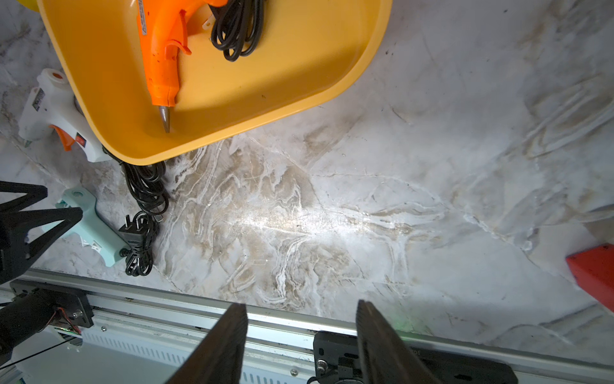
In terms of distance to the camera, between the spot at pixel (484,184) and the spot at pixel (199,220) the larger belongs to the spot at pixel (199,220).
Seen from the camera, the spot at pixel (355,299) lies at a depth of 0.235 meters.
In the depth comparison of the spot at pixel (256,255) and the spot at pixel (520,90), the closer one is the spot at pixel (520,90).
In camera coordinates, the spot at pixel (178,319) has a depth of 0.327 meters.
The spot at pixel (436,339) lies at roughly 0.224 meters from the camera.
